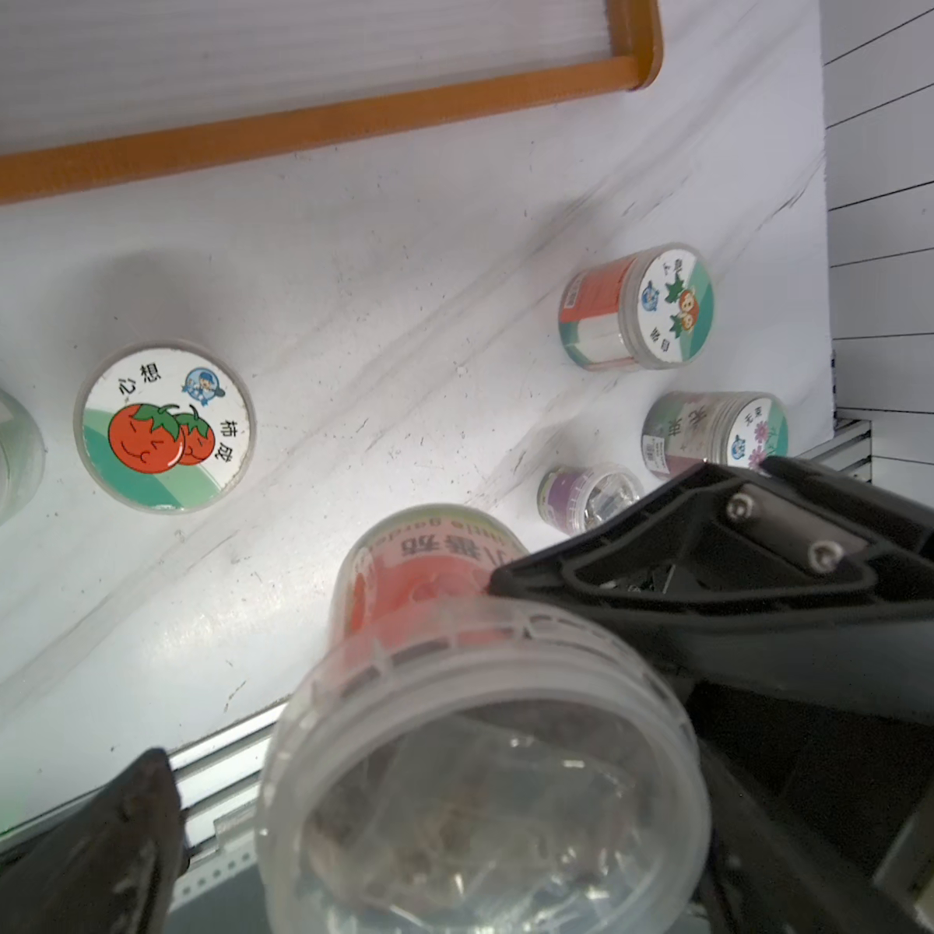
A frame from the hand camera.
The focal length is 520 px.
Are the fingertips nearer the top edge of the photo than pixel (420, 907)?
yes
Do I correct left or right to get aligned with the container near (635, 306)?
right
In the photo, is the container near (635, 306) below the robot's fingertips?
no
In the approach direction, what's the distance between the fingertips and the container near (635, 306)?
approx. 12.4 inches
